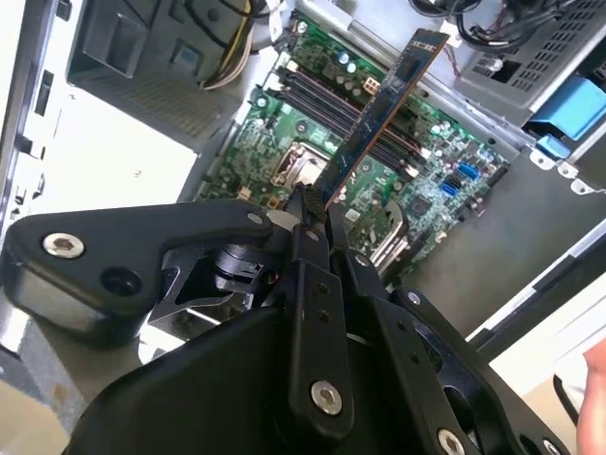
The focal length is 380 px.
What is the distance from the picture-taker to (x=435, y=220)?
1.343ft

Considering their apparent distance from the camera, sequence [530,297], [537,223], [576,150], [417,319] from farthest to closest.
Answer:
1. [537,223]
2. [530,297]
3. [576,150]
4. [417,319]

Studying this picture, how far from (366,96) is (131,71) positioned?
0.205m

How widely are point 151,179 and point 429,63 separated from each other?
0.590 feet

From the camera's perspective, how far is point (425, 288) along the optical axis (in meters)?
0.409

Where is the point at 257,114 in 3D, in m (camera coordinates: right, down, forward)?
(-0.043, -0.107, 0.363)

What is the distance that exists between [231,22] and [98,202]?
0.196 metres

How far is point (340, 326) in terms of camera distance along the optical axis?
8.1 cm

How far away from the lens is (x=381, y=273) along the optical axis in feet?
1.427

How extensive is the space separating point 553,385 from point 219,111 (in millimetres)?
1188

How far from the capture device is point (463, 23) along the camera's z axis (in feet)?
0.961

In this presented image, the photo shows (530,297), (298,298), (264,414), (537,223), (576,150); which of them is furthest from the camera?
(537,223)

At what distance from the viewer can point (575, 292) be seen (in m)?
0.254

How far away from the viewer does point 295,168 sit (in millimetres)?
383

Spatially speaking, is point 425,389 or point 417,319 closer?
point 425,389

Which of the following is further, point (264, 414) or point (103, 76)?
point (103, 76)

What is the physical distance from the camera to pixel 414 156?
0.358m

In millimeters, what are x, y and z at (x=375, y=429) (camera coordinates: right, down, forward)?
(13, 37, 69)

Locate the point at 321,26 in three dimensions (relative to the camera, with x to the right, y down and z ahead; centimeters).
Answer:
(1.6, -17.4, 33.0)

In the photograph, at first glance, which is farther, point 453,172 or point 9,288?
point 453,172

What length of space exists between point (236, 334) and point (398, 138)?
1.023 ft

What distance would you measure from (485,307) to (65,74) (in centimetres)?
34.0

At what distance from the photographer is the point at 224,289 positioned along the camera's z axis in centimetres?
10.6
